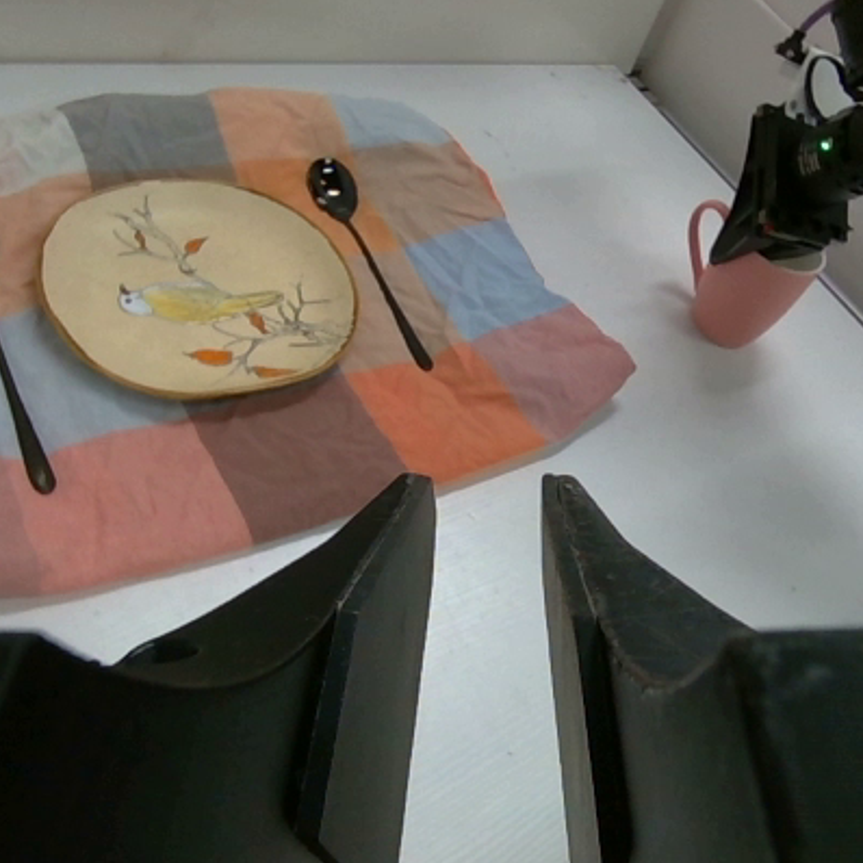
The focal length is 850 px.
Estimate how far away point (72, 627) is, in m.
0.411
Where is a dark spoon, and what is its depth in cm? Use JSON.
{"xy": [332, 191], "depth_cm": 65.4}
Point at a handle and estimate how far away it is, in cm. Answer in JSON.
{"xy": [35, 460], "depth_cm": 44.5}
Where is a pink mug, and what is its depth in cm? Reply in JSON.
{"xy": [749, 293], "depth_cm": 68.6}
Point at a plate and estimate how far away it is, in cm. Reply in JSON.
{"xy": [194, 289], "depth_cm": 55.7}
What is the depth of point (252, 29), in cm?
73.8
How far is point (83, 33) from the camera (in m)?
0.665
